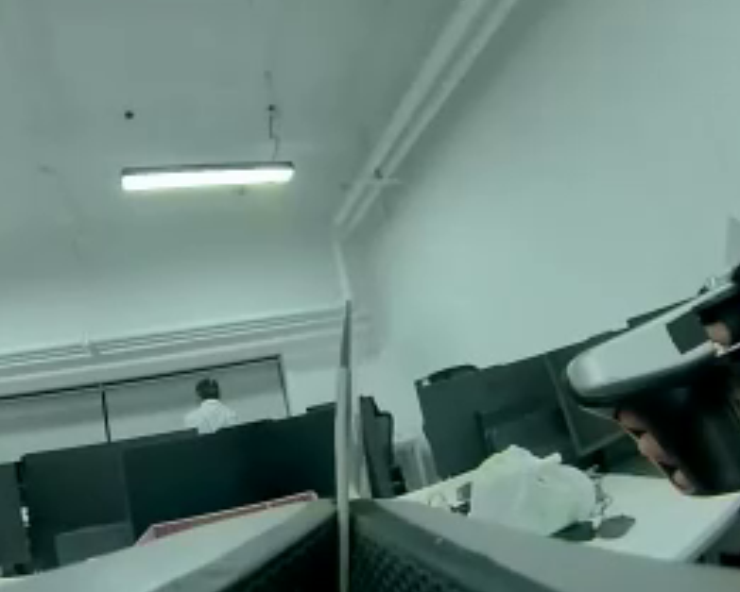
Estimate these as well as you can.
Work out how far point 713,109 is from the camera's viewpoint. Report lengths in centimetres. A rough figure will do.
Estimated at 138cm.
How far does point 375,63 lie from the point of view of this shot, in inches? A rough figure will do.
107in, roughly.
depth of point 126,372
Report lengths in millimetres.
I'd say 3291mm.
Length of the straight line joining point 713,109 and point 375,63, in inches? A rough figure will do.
Around 81in.
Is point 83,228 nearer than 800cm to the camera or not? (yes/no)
Yes.
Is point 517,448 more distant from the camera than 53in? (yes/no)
No.
